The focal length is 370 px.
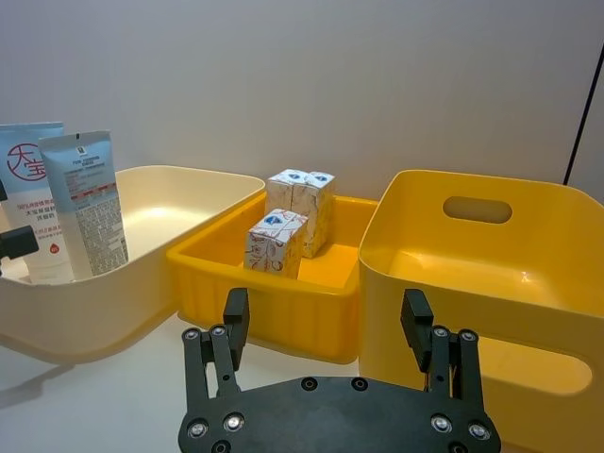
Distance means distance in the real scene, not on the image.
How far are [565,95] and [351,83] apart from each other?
0.784 ft

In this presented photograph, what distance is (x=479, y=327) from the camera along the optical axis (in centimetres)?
20.9

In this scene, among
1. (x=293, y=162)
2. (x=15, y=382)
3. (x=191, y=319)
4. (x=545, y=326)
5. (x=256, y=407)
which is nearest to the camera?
(x=256, y=407)

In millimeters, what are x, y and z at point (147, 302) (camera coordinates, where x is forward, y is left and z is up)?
(339, 143, -70)

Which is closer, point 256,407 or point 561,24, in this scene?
point 256,407

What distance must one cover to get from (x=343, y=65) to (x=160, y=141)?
0.33 metres

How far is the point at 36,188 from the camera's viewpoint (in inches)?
14.98

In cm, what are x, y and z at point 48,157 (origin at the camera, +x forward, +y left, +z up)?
(30.0, 20.8, 5.7)

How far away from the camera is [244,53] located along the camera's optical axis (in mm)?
509

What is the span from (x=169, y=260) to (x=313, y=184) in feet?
0.63

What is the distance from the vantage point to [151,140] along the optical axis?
62.0 centimetres

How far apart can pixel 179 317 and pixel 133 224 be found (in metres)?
0.28

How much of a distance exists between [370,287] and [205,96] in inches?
17.23

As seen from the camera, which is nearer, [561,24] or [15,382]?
[15,382]

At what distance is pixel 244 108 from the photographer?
539mm

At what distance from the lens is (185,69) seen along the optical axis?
1.806 ft

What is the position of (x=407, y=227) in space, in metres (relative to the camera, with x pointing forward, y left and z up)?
(0.495, -0.138, -0.002)

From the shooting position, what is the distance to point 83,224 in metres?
0.33

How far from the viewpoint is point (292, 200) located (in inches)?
18.13

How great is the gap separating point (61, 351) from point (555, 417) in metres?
0.36

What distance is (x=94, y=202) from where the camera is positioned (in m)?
0.34

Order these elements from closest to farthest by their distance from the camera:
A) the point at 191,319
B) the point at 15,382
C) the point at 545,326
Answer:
the point at 545,326, the point at 15,382, the point at 191,319

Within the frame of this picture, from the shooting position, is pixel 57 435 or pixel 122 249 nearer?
pixel 57 435
